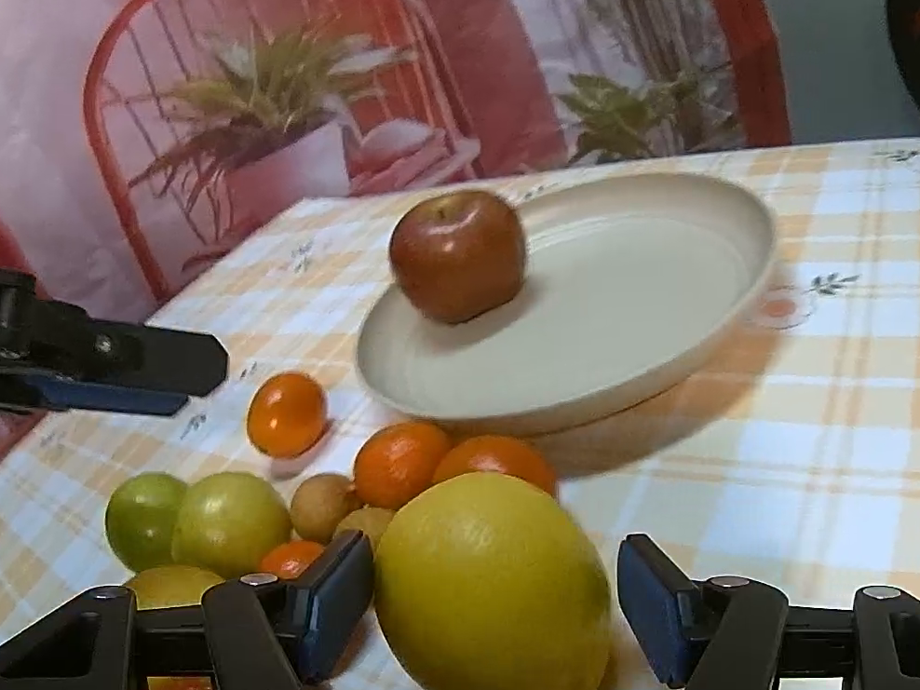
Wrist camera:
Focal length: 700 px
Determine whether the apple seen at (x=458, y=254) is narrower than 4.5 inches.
Yes
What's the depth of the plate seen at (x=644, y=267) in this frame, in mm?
About 317 millimeters
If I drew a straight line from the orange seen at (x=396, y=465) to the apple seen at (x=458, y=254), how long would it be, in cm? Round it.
About 12 centimeters
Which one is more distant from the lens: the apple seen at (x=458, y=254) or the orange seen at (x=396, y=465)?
The apple
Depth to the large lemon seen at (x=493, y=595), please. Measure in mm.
About 119 millimeters
